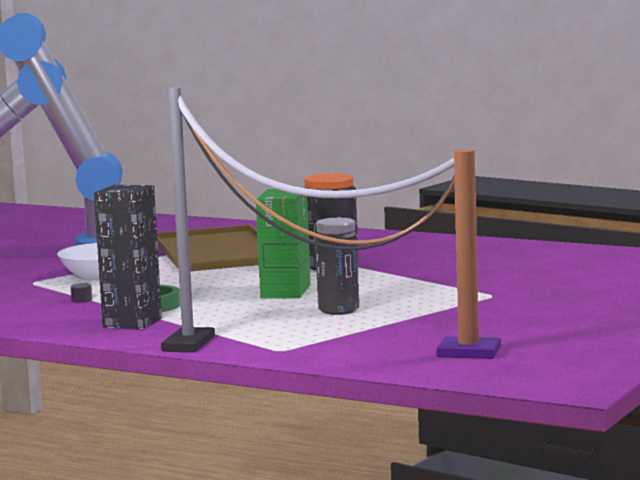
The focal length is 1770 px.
* **the box at (282,249) camera depth (metres):** 2.8
* **the tray at (215,247) camera depth (metres):** 3.2
* **the cylinder at (81,292) range from camera (metres):** 2.8
* **the spot at pixel (211,329) vs the spot at pixel (420,127) closest:** spot at pixel (211,329)
* **more distant of the spot at pixel (92,193) / the spot at pixel (188,290):** spot at pixel (92,193)
* **the spot at pixel (190,311) distance from viewpoint (metres):** 2.5
* **distance from camera to the spot at pixel (159,304) (metres):** 2.7
* **measured distance the box at (282,249) to the cylinder at (81,292) (metres):** 0.3
